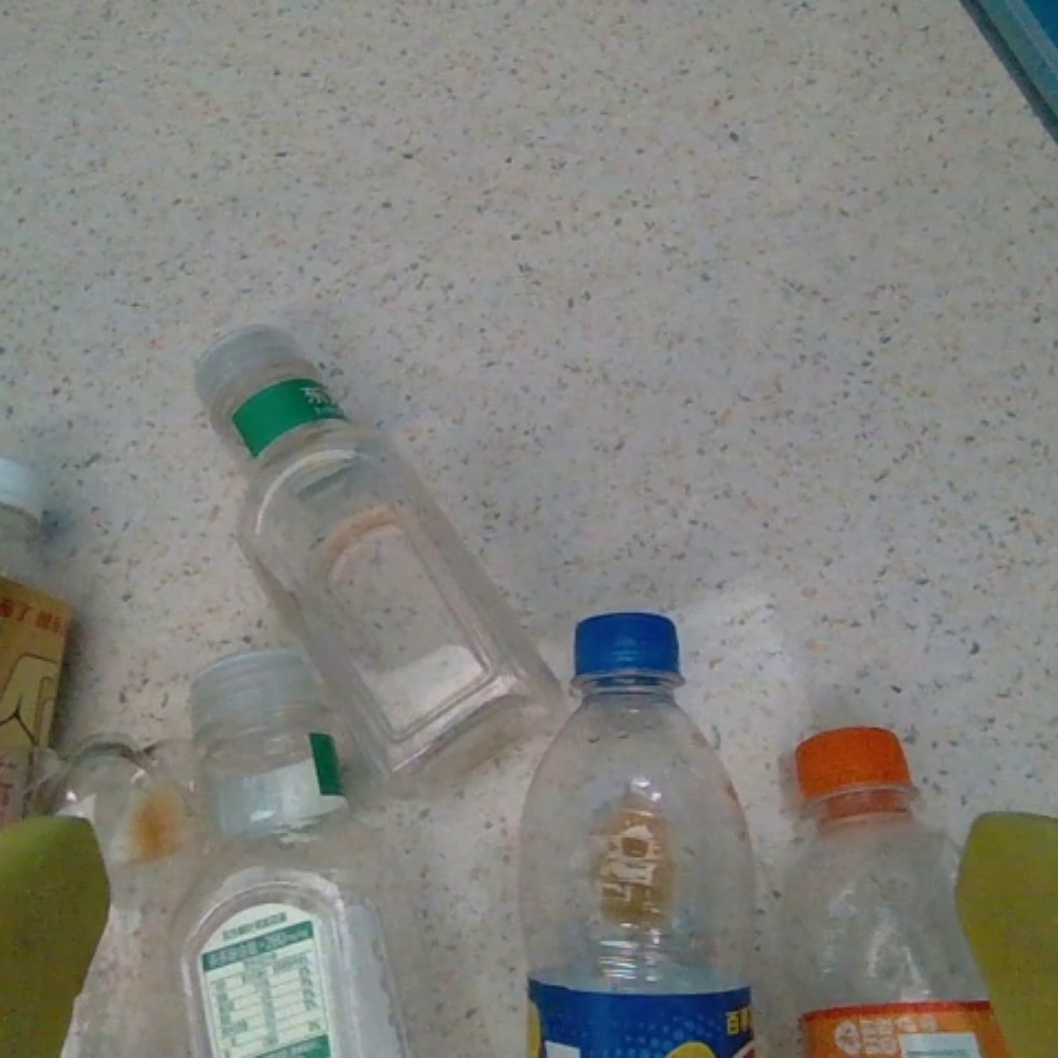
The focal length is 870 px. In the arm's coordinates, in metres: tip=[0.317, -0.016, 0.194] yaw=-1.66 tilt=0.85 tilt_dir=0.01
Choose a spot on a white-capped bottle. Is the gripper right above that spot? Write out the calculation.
White-capped bottle: at (430, 671)
Spot straight below the gripper: (585, 873)
Error right in the picture ≈ -0.039 m
Error up in the picture ≈ 0.051 m
Picture right, in the arm's axes = (cos(yaw), sin(yaw)) = (cos(-1.66), sin(-1.66)) = (-0.089, -0.996)
Picture up, in the arm's axes = (-sin(yaw), cos(yaw)) = (0.996, -0.089)
Move = error right × picture right + error up × picture up = -0.039 × (-0.089, -0.996) + 0.051 × (0.996, -0.089) = (0.054, 0.034) m
Goal = tip + move = (0.317, -0.016) + (0.054, 0.034) = (0.371, 0.018) m
Distance to move = √(0.054² + 0.034²) = 0.064 m
Lined up (within 0.02 m)? 0.064 ≥ 0.02, so no
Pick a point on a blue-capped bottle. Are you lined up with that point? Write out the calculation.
Blue-capped bottle: at (635, 847)
Spot straight below the gripper: (585, 873)
Error right in the picture ≈ 0.013 m
Error up in the picture ≈ 0.006 m
Picture right, in the arm's axes = (cos(yaw), sin(yaw)) = (cos(-1.66), sin(-1.66)) = (-0.089, -0.996)
Picture up, in the arm's axes = (-sin(yaw), cos(yaw)) = (0.996, -0.089)
Move = error right × picture right + error up × picture up = 0.013 × (-0.089, -0.996) + 0.006 × (0.996, -0.089) = (0.005, -0.013) m
Goal = tip + move = (0.317, -0.016) + (0.005, -0.013) = (0.322, -0.029) m
Distance to move = √(0.005² + (-0.013)²) = 0.014 m
Lined up (within 0.02 m)? 0.014 < 0.02, so yes
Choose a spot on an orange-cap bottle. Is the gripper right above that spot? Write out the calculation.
Orange-cap bottle: at (887, 981)
Spot straight below the gripper: (585, 873)
Error right in the picture ≈ 0.068 m
Error up in the picture ≈ -0.024 m
Picture right, in the arm's axes = (cos(yaw), sin(yaw)) = (cos(-1.66), sin(-1.66)) = (-0.089, -0.996)
Picture up, in the arm's axes = (-sin(yaw), cos(yaw)) = (0.996, -0.089)
Move = error right × picture right + error up × picture up = 0.068 × (-0.089, -0.996) + (-0.024) × (0.996, -0.089) = (-0.030, -0.066) m
Goal = tip + move = (0.317, -0.016) + (-0.030, -0.066) = (0.287, -0.082) m
Distance to move = √((-0.030)² + (-0.066)²) = 0.072 m
Lined up (within 0.02 m)? 0.072 ≥ 0.02, so no
